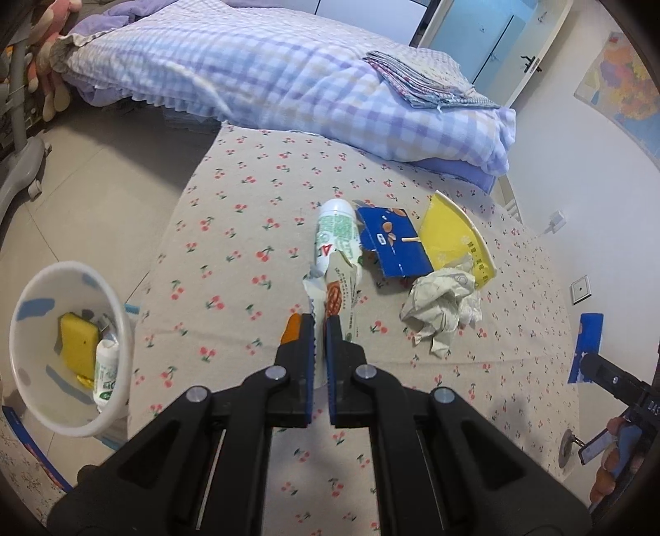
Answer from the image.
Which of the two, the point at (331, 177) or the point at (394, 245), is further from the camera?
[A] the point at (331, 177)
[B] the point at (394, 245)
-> A
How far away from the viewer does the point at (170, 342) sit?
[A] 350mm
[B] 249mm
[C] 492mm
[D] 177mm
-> D
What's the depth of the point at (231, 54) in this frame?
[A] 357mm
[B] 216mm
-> A
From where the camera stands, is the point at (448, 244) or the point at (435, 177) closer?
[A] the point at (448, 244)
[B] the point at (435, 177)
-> A
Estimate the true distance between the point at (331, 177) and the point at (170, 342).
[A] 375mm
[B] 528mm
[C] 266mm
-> C
